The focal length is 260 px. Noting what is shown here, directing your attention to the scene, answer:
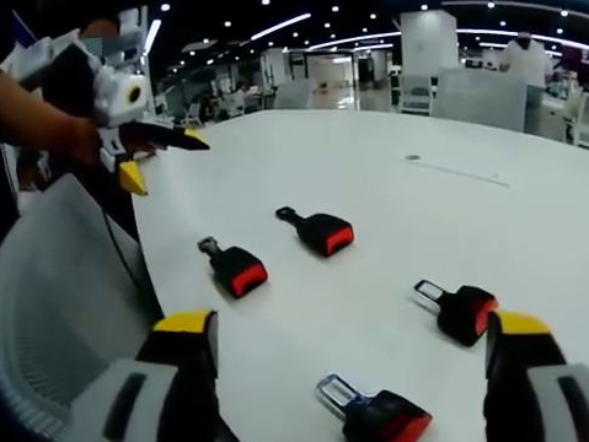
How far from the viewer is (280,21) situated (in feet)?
15.434

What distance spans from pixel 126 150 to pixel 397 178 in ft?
1.576

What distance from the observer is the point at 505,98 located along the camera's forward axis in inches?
28.63

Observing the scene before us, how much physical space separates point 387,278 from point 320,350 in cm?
11.6

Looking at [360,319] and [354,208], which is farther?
[354,208]

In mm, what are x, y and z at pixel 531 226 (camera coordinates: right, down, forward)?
(357, 18, 272)

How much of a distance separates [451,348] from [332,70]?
668.2 centimetres

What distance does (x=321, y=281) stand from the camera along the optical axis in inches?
11.49

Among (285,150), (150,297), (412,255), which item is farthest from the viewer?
(285,150)

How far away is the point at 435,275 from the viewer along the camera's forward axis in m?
0.258

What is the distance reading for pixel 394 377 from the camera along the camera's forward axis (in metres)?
0.175

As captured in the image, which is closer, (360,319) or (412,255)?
(360,319)

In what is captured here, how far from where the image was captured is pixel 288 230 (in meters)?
0.397

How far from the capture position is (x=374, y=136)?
2.585ft

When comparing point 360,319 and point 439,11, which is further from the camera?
point 439,11

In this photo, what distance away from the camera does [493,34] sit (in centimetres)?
344.1

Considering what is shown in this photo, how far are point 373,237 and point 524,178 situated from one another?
16.02 inches

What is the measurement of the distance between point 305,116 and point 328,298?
1.280m

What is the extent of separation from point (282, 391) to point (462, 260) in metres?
0.249

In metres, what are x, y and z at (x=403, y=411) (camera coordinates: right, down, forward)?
(0.064, 0.130, 0.126)

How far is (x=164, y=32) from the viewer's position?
3776mm

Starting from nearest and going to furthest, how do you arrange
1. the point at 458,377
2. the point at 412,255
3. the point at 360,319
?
1. the point at 458,377
2. the point at 360,319
3. the point at 412,255

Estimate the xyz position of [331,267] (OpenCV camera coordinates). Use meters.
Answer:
(0.044, 0.057, 0.310)
